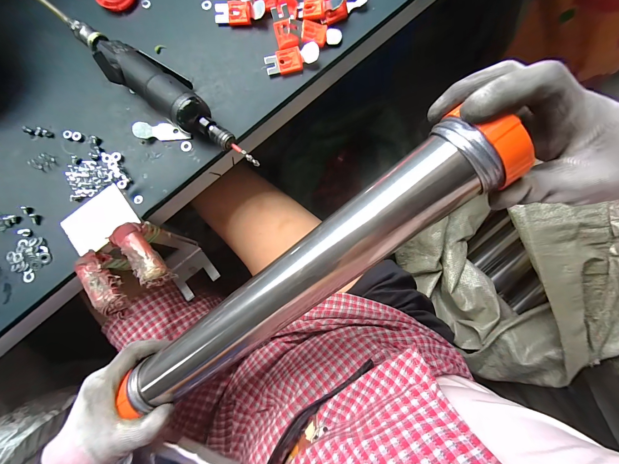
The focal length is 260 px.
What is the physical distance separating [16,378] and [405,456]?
1.945ft

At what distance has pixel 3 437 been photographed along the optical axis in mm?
335

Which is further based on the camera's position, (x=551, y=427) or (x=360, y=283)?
(x=360, y=283)

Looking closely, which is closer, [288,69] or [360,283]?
[288,69]

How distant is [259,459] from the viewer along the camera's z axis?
0.878 feet

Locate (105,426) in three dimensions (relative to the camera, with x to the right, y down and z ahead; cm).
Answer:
(-18.8, 18.0, 24.1)

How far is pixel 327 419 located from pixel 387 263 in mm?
235

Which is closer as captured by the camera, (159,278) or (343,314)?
(159,278)

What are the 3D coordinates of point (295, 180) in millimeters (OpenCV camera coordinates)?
(-34, -127, 648)

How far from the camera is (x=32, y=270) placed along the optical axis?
287 millimetres

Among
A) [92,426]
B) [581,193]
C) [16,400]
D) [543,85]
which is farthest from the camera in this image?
[16,400]

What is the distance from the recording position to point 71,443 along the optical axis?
0.770 feet

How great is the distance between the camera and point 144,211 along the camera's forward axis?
0.297m

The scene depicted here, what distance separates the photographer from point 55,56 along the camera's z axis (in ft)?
1.058

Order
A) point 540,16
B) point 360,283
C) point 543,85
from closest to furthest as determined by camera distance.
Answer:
point 543,85, point 360,283, point 540,16

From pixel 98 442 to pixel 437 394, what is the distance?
0.984ft

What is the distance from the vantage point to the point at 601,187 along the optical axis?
6.51 inches

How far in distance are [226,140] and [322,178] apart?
0.414 meters

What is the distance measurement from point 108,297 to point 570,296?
1.967 ft

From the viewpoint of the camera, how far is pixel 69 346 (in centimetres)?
49.5

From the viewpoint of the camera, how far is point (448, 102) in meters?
0.180

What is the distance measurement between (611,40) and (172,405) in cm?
112.9

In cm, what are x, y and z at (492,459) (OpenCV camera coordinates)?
(10.8, 13.5, 15.5)
